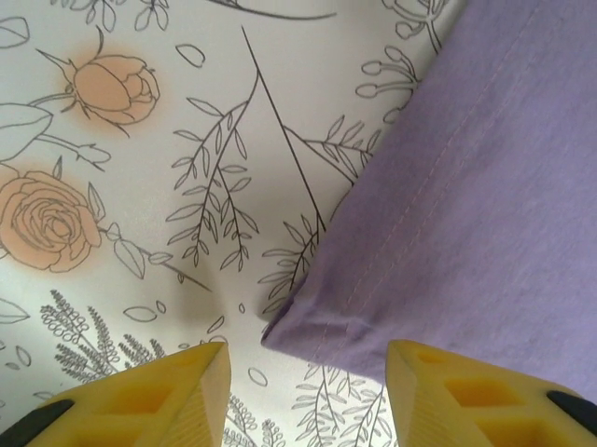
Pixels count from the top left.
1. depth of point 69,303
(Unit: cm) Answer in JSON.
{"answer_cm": 10.0}
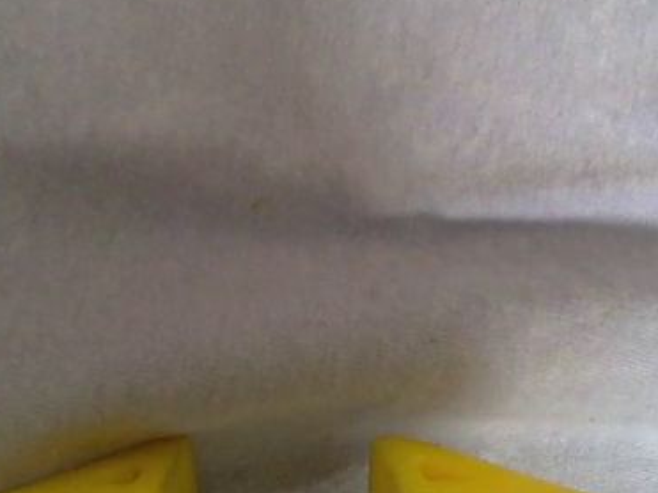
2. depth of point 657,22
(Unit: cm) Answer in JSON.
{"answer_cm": 11.3}
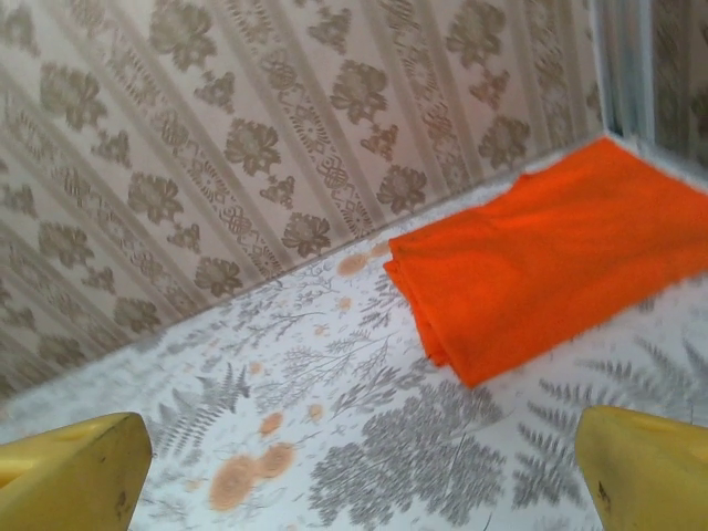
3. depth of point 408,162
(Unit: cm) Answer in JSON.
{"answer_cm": 54.6}
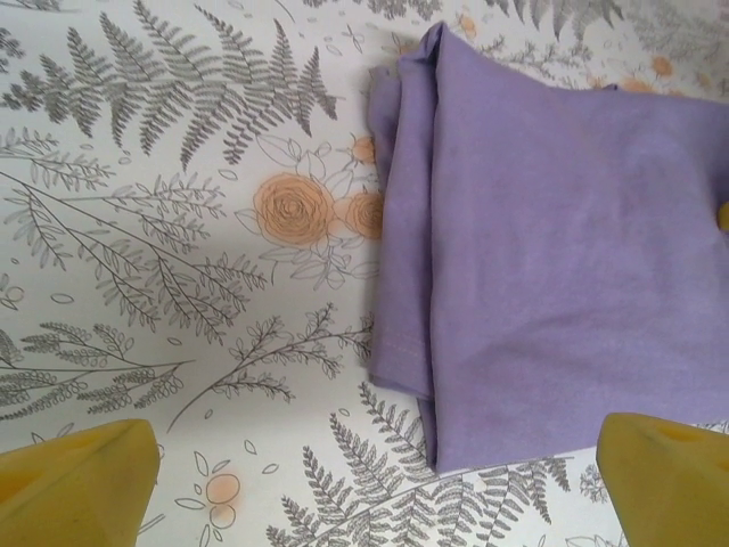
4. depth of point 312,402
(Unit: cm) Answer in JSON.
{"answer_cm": 19.7}
